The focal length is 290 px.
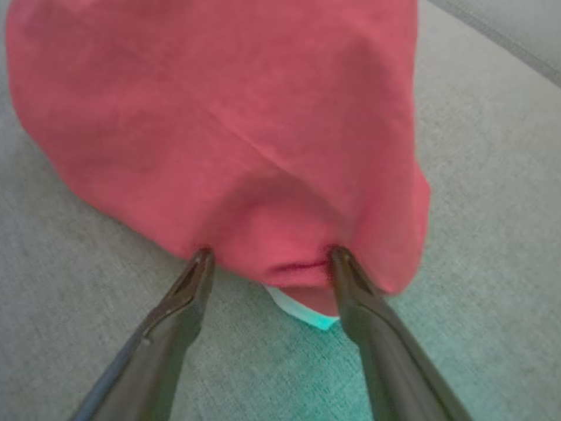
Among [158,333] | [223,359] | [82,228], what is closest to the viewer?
[158,333]

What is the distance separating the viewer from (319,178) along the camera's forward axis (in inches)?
3.59

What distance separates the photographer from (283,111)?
3.29 inches

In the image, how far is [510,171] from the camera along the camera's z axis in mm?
172

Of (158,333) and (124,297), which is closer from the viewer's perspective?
(158,333)

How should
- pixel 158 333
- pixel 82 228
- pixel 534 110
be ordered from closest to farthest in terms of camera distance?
pixel 158 333 < pixel 82 228 < pixel 534 110

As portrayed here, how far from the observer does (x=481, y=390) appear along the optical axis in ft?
0.347

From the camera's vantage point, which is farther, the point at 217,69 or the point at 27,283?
the point at 27,283

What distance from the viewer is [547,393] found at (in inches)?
4.26

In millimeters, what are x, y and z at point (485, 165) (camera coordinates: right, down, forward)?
(119, -26, 172)

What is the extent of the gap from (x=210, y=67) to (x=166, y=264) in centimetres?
7.8

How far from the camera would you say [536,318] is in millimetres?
124

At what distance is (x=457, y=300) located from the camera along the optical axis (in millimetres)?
122

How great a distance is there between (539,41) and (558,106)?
0.242 m

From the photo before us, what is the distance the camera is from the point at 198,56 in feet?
0.279

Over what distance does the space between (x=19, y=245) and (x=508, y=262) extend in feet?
0.742

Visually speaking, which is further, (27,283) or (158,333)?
(27,283)

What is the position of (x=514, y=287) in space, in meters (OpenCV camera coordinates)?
(0.107, 0.035, 0.131)

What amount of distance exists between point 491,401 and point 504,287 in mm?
51

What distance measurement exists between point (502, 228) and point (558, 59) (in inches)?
15.24

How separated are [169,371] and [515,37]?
539mm

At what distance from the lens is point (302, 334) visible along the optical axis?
112 millimetres

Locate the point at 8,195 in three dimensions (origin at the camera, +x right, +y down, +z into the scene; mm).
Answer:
(-132, -8, 132)
